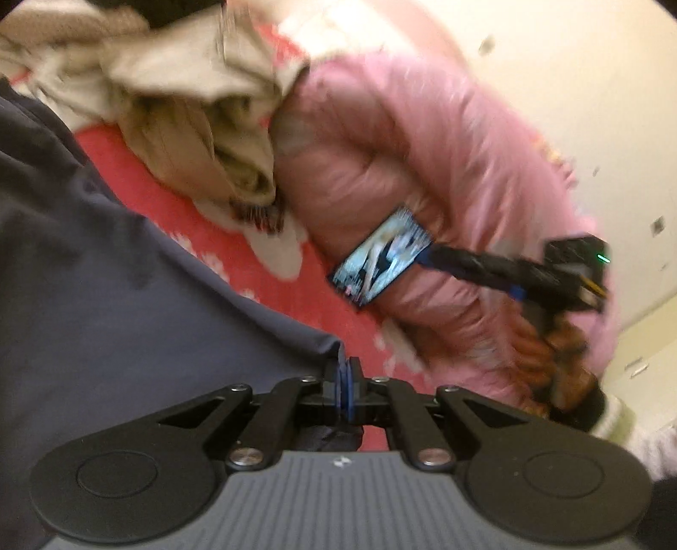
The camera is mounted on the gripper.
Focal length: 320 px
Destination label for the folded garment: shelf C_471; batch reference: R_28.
Determine the distance from the dark navy garment located at (104,271) to the pink padded jacket located at (423,168). Answer: Around 0.383 metres
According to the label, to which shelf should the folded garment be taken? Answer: Shelf C_471
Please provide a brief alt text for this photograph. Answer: Gripper holding dark fabric over a red patterned cloth
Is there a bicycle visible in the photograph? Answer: No, there is no bicycle visible in the photograph.
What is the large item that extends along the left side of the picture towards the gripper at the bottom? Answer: It is a dark, bluish-grey piece of fabric that appears to be a garment.
The dark navy garment located at (104,271) and the bedspread located at (176,211): which of them is farther from the lens? Answer: The bedspread
